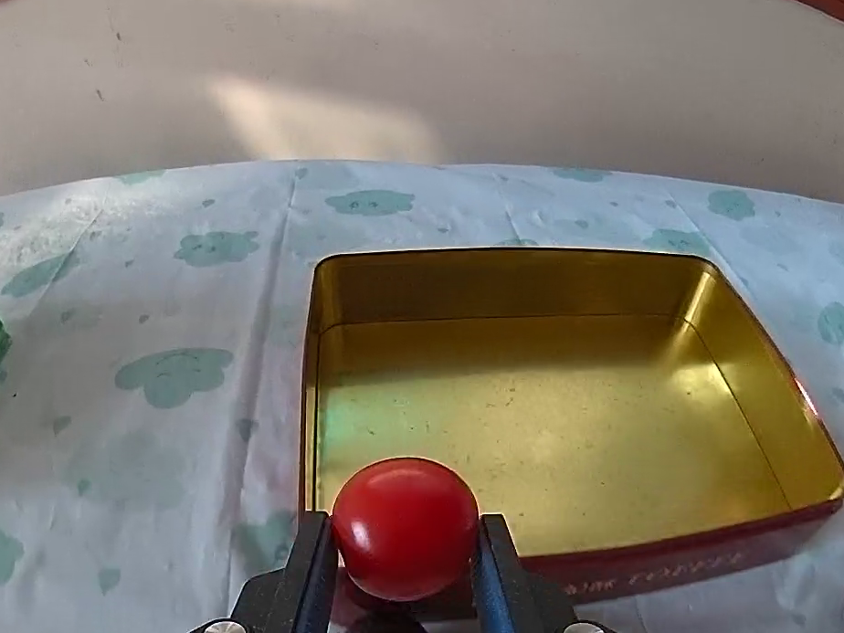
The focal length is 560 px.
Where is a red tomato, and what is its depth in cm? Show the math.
Location: (406, 520)
Edges: (339, 550), (476, 504)
Size in the image = sqrt((476 - 339)^2 + (550 - 504)^2) = 145 px
Physical size ≈ 2.9 cm
Distance = focal length * physical size / size in the image = 560 * 2.9 / 145 = 11.2 cm
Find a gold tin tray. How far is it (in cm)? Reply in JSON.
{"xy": [614, 404], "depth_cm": 28.6}
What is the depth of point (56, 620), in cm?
19.5
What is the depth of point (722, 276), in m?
0.29
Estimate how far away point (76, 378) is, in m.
0.29
